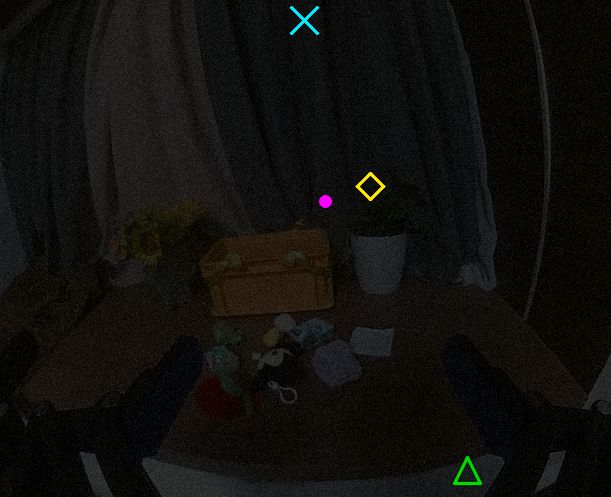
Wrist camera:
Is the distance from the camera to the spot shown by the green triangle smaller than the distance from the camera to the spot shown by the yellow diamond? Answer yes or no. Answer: yes
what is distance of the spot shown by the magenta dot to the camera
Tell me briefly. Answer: 75.0 cm.
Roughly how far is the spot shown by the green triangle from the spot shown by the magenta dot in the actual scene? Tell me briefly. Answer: Roughly 66.7 cm.
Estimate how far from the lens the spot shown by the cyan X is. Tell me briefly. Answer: It's roughly 57.7 cm from the lens.
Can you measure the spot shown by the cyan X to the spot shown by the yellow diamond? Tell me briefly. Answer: Just about 47.2 cm.
